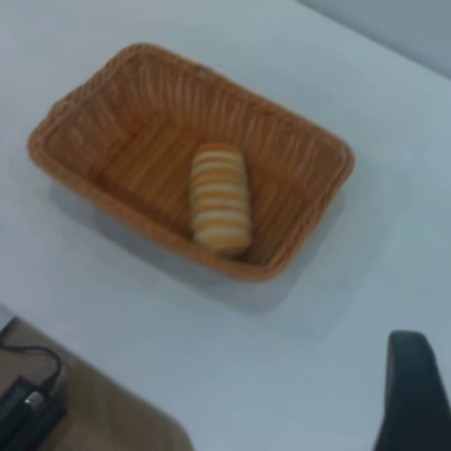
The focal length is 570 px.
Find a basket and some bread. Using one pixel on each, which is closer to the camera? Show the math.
Basket: pixel (235, 268), depth: about 54.2 cm
Bread: pixel (221, 197), depth: about 60.7 cm
Depths: 54.2 < 60.7
Answer: basket
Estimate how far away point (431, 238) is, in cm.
66.9
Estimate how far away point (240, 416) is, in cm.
55.8
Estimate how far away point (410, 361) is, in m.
0.109
